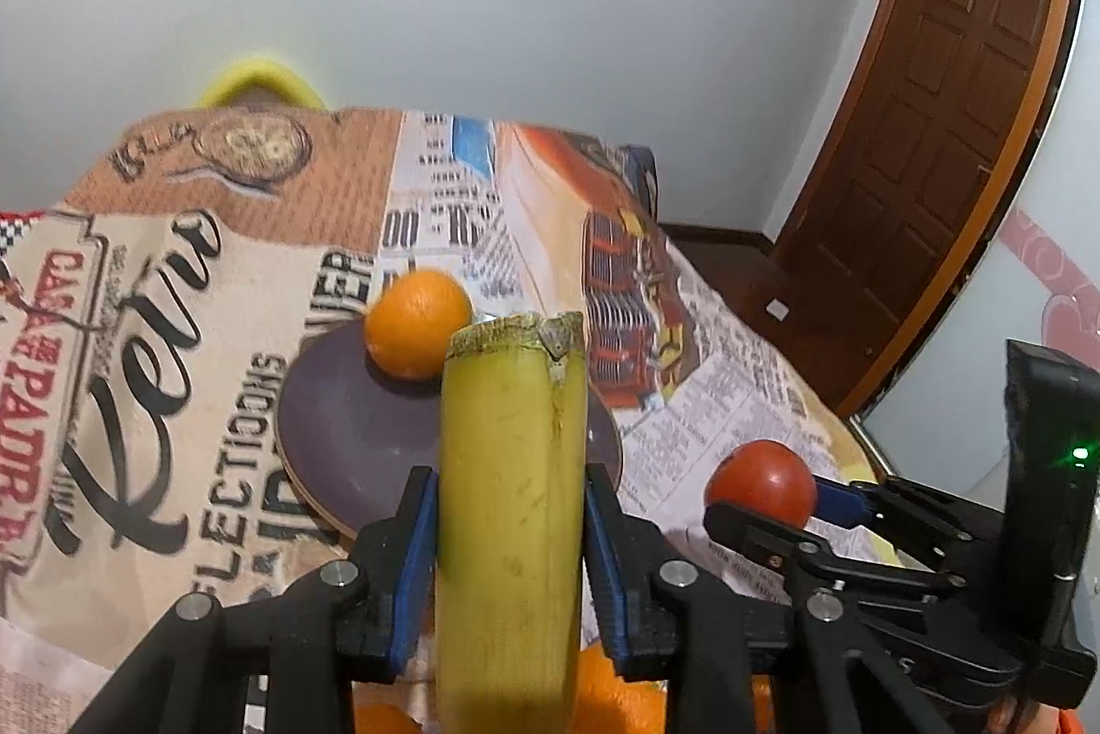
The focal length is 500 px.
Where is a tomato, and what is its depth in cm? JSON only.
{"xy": [767, 479], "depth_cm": 17.1}
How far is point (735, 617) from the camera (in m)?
0.07
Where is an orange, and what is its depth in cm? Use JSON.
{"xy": [409, 326], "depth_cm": 26.6}
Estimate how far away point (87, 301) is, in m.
0.26
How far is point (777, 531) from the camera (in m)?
0.15
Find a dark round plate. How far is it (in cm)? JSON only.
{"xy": [355, 428], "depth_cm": 26.0}
